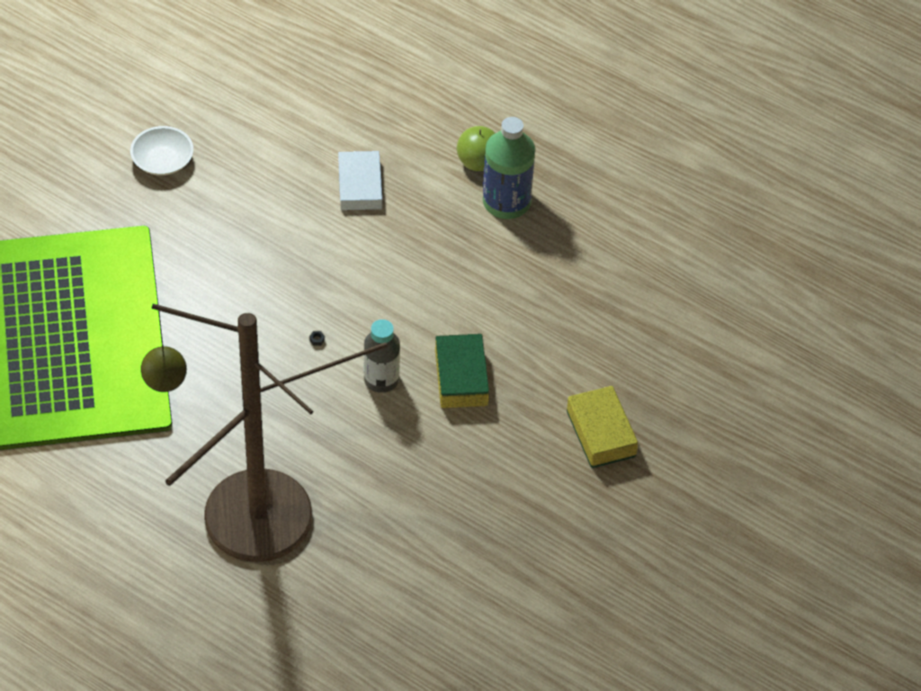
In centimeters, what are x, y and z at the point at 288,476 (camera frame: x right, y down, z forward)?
(-22.6, 17.2, 323.1)

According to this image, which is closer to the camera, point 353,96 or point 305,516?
point 305,516

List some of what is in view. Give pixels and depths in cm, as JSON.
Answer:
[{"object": "bottle", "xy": [508, 171], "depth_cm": 344.4}, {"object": "box", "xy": [360, 180], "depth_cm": 353.2}]

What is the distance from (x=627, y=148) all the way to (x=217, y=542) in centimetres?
89.9

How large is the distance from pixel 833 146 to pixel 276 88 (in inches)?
32.65

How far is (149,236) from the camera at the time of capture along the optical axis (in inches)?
136.62

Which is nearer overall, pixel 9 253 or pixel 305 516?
pixel 305 516

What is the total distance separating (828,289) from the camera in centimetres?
346.9

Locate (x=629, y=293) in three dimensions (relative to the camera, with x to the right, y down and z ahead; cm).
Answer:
(23.7, -7.3, 345.2)

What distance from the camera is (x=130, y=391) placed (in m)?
3.307

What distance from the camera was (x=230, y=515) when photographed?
3.192m

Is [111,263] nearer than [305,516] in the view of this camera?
No

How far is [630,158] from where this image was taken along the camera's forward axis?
360.4 centimetres

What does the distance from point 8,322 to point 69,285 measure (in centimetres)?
10.2

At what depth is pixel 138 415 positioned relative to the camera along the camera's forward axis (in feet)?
10.775

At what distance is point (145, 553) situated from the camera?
316.9cm

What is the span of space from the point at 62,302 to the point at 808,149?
3.643 ft

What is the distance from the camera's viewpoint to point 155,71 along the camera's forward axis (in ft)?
12.059
